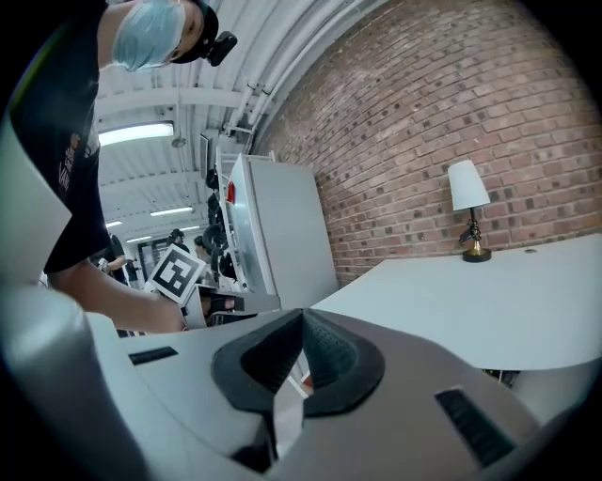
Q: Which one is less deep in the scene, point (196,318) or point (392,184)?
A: point (196,318)
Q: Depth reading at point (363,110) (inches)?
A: 26.8 inches
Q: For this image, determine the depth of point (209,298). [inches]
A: 6.5 inches
